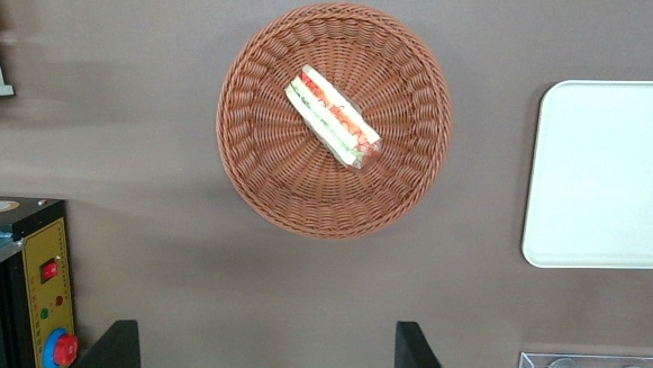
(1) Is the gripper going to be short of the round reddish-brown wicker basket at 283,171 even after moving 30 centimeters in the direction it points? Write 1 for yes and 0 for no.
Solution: 1
